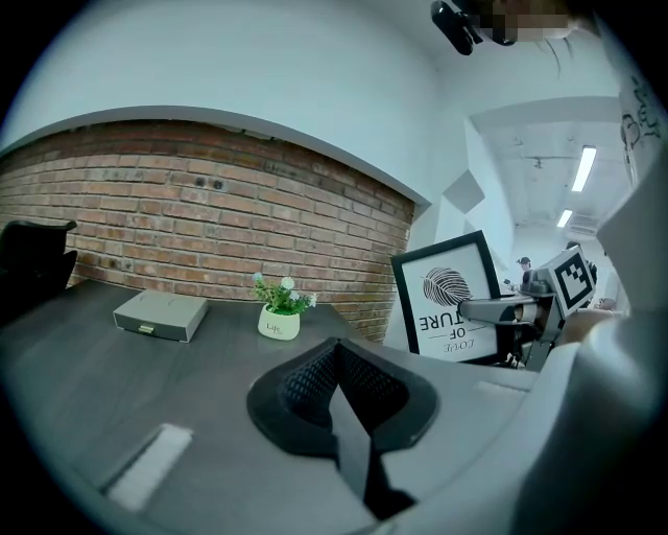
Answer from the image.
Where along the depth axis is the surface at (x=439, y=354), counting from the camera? 19.8 centimetres or so.
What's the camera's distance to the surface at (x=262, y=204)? The camera is 55.4 centimetres from the surface at (x=262, y=204).
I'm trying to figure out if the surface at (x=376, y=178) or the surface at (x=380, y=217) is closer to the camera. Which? The surface at (x=376, y=178) is nearer.
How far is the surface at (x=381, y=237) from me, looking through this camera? 85.6 centimetres from the camera.
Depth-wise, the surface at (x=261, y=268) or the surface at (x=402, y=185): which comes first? The surface at (x=261, y=268) is in front.
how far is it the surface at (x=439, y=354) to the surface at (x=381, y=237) Roughly 72.4 centimetres in a straight line.
